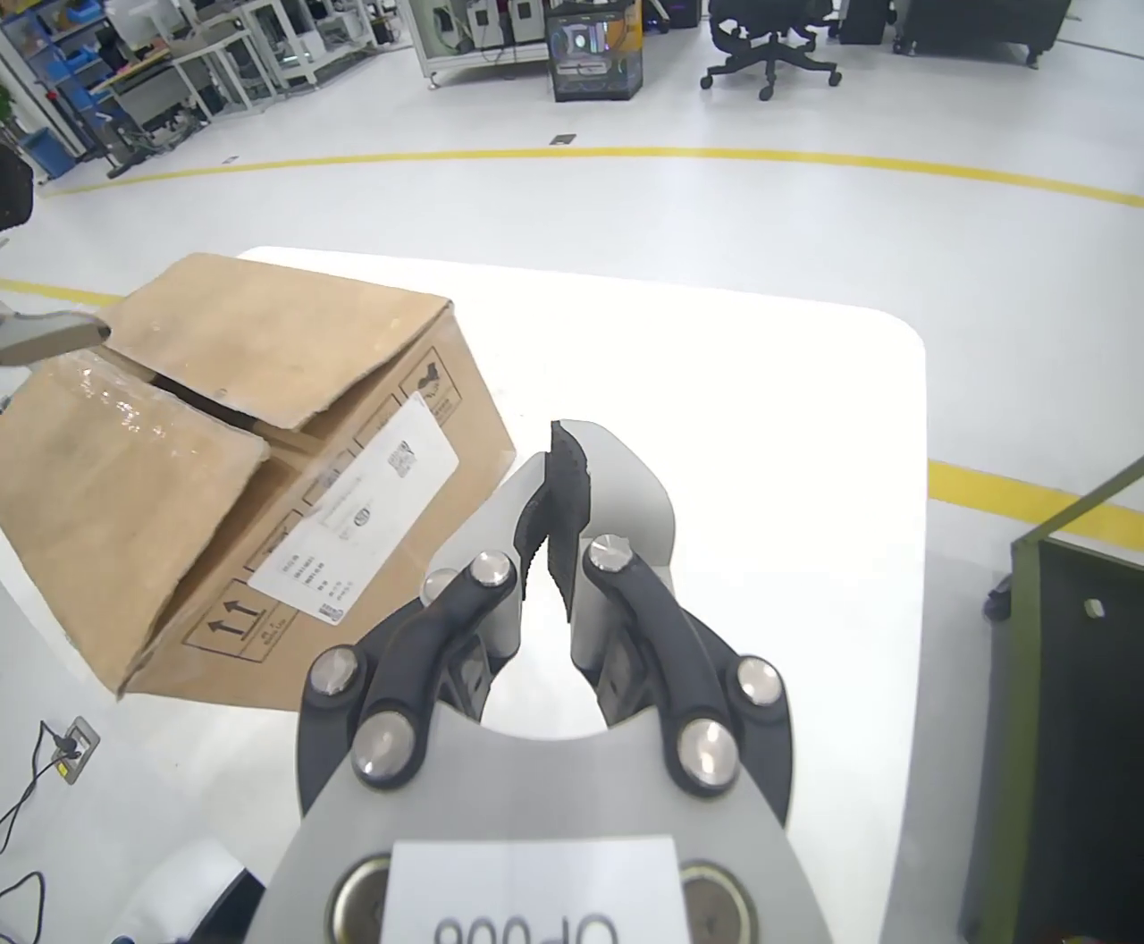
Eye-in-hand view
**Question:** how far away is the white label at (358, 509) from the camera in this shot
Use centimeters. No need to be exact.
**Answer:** Close to 24 cm.

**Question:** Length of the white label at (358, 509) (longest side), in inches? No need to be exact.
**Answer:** I'd put the white label at (358, 509) at 5 in.

